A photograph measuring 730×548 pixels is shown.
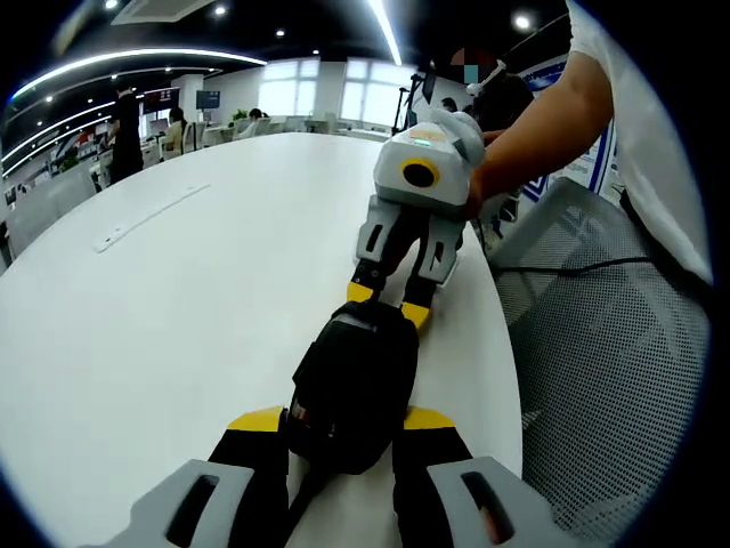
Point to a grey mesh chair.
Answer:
(593,344)

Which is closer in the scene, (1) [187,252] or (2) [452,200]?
(2) [452,200]

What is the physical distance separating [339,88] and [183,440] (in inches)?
228.84

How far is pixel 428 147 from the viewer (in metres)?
0.133

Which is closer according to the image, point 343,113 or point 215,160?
point 215,160

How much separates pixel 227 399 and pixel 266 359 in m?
0.044

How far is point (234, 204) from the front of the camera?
0.374 meters

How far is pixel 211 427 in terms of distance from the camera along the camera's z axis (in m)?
0.123

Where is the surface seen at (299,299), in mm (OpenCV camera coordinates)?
(-48, 9, 223)

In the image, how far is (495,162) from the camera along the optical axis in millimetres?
222

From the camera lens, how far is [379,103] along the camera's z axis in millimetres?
3908

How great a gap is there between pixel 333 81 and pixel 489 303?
5.768 m

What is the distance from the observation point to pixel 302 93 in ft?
13.254

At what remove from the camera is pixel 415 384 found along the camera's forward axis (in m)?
0.171

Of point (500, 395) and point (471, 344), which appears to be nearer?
point (500, 395)

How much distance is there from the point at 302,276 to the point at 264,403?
0.138 metres

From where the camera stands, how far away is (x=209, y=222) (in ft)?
1.053

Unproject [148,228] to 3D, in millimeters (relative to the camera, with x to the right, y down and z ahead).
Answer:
(-344, -104, 296)
